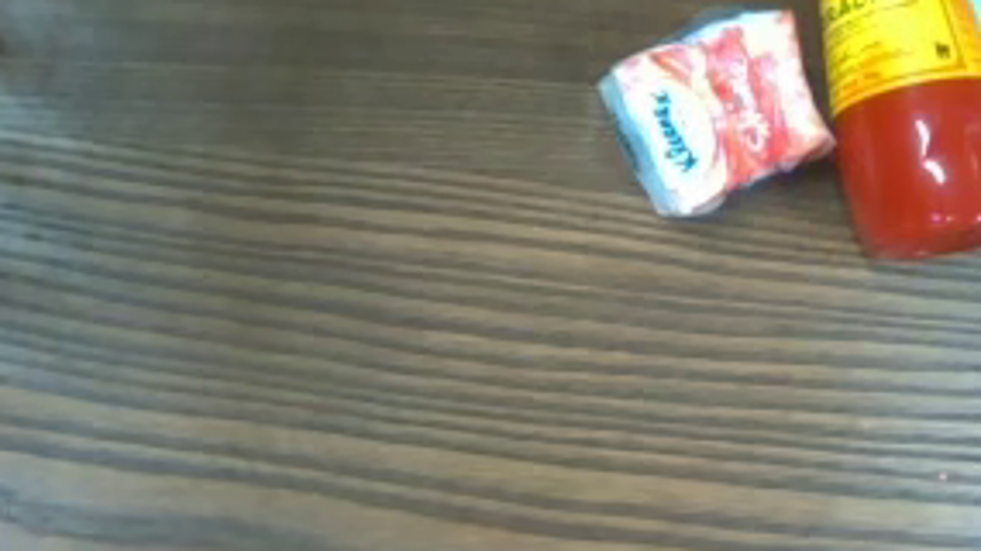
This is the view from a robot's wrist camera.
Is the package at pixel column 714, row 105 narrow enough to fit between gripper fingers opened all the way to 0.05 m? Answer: No
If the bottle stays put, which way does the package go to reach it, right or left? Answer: Right
